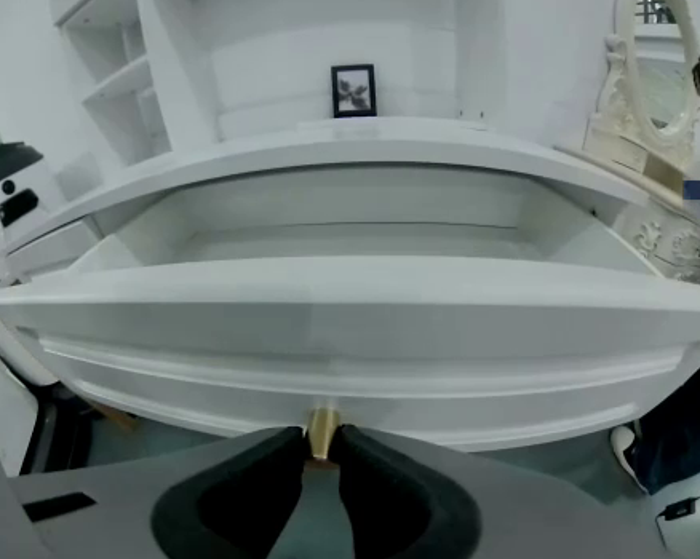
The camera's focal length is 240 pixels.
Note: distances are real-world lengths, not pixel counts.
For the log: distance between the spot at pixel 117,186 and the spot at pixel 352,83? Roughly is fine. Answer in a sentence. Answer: It's about 26 inches.
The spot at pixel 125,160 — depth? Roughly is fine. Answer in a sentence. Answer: The depth is 22 inches.
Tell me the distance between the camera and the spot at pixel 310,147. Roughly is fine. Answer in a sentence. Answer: It's roughly 7 inches from the lens.
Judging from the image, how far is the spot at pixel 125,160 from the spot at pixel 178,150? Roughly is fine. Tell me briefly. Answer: Best guess: 11 inches.
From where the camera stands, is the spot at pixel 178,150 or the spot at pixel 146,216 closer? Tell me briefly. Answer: Going with the spot at pixel 146,216.
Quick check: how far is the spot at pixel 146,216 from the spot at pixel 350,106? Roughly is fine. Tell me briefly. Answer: 24 inches
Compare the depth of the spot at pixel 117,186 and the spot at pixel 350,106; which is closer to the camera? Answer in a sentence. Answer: The nearer one is the spot at pixel 117,186.
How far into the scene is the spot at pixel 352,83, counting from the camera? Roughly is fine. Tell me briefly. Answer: 24 inches, roughly.
